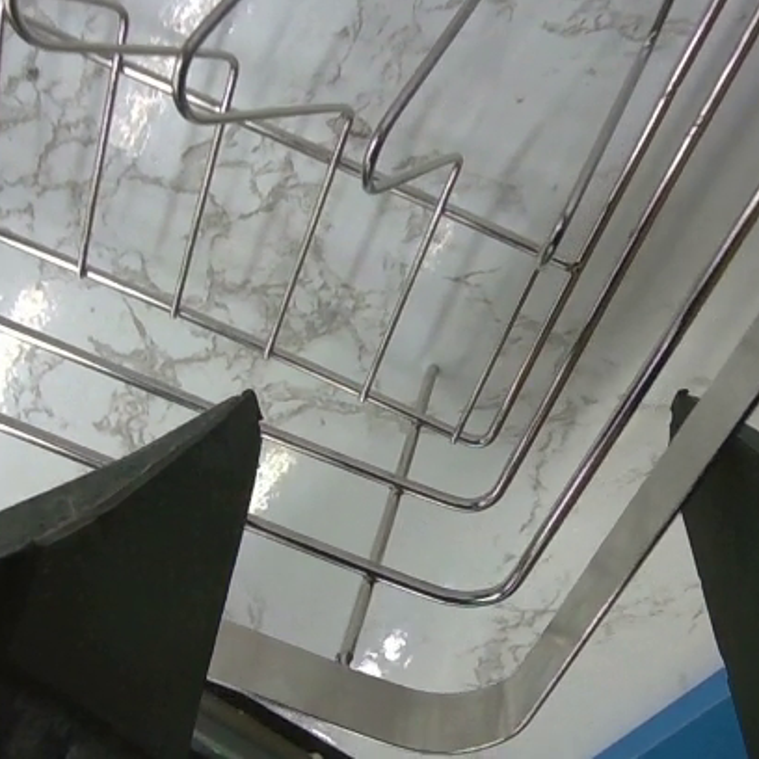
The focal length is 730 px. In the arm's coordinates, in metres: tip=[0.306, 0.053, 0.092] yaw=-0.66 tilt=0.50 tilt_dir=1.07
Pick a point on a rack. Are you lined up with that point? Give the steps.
Rack: pixel (307, 683)
Spot straight below the gripper: (485, 284)
Gap right in the picture ≈ -0.029 m
Gap up in the picture ≈ -0.048 m
Picture right, in the arm's axes = (cos(yaw), sin(yaw)) = (cos(-0.66), sin(-0.66)) = (0.790, -0.613)
Picture up, in the arm's axes = (-sin(yaw), cos(yaw)) = (0.613, 0.790)
Move = gap right × picture right + gap up × picture up = -0.029 × (0.790, -0.613) + (-0.048) × (0.613, 0.790) = (-0.052, -0.020) m
Target = tip + move = (0.306, 0.053) + (-0.052, -0.020) = (0.254, 0.033) m
Distance to move = √((-0.052)² + (-0.020)²) = 0.056 m
Lined up (within 0.02 m)? 0.056 ≥ 0.02, so no
